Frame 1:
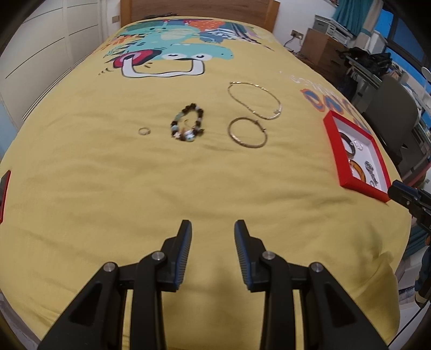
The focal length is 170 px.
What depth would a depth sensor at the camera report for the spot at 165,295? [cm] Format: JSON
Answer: {"value_cm": 14.3}
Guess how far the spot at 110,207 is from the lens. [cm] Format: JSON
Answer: {"value_cm": 18.1}
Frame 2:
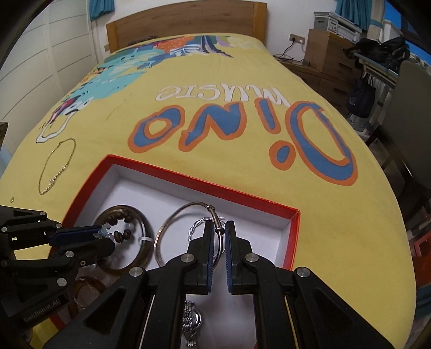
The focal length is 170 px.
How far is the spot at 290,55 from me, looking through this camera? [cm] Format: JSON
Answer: {"value_cm": 118.4}
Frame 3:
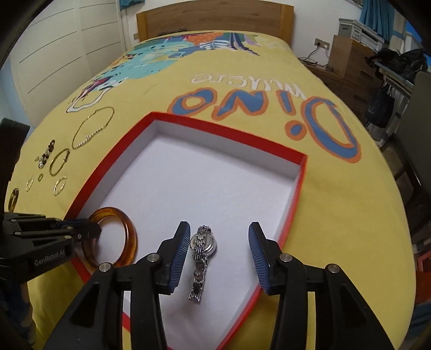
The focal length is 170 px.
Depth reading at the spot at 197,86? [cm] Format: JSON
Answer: {"value_cm": 31.9}
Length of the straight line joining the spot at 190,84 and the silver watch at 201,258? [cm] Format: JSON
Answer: {"value_cm": 35.6}
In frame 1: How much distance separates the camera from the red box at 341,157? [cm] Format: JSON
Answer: {"value_cm": 25.0}
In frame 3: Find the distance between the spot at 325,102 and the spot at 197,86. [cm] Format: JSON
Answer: {"value_cm": 30.3}
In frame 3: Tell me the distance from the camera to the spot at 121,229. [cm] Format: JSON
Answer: {"value_cm": 14.9}
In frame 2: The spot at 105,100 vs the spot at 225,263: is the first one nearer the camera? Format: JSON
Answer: {"value": false}
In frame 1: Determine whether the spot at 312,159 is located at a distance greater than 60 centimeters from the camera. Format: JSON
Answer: {"value": false}
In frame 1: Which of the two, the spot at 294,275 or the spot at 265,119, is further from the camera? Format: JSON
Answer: {"value": "spot at 265,119"}
